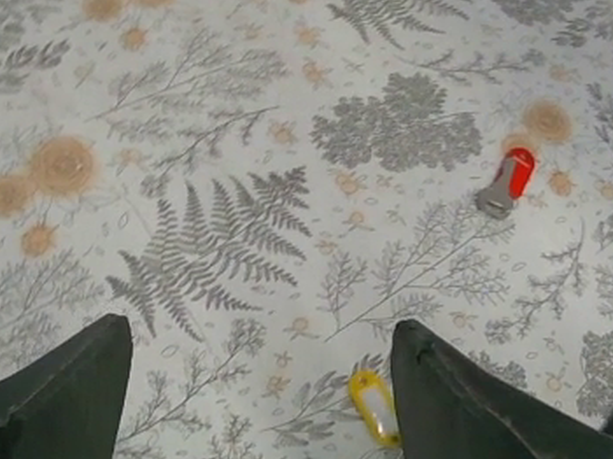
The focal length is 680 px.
the surface at (272, 393) depth: 0.406 m
the surface at (472, 314) depth: 0.456 m
the surface at (139, 148) depth: 0.460 m
the surface at (200, 204) depth: 0.451 m
the surface at (128, 55) depth: 0.492 m
